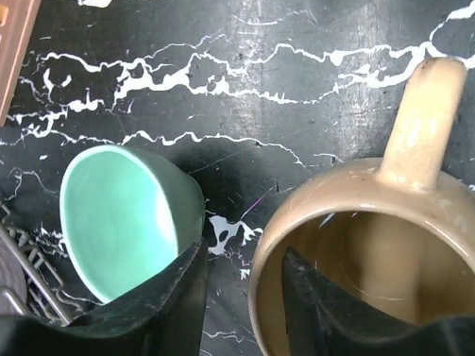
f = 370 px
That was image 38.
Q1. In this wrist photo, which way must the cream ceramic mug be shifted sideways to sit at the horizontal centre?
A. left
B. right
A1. A. left

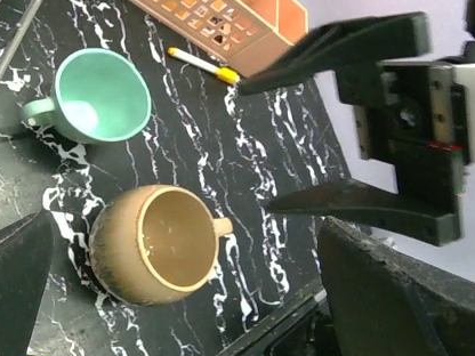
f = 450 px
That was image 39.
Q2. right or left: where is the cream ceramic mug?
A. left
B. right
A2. A. left

